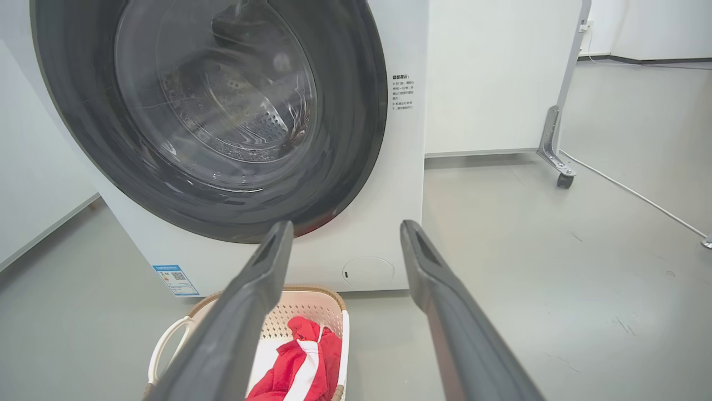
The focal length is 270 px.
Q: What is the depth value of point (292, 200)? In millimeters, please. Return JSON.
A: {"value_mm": 468}
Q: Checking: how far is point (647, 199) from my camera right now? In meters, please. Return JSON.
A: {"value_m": 0.845}
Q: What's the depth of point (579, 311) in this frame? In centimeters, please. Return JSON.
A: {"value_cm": 56.9}
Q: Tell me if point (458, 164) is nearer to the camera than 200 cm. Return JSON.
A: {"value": true}
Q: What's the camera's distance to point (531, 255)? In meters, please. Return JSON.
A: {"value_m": 0.716}
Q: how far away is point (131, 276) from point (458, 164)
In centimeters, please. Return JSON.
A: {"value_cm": 127.4}
